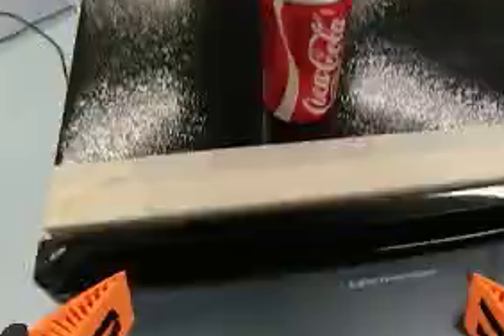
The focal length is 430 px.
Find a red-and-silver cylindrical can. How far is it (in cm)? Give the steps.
Pixel: (302, 43)
Edges: (262, 32), (343, 43)
Span in the image = sqrt((343 - 262)^2 + (43 - 32)^2) = 82 px
True span: about 5.4 cm
Depth = focal length * true span / span in the image = 430 * 5.4 / 82 = 28.3 cm
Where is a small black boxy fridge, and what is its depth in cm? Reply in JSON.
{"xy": [281, 186], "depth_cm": 29.9}
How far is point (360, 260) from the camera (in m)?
0.301
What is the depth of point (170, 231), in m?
0.281
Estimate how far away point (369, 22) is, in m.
0.417
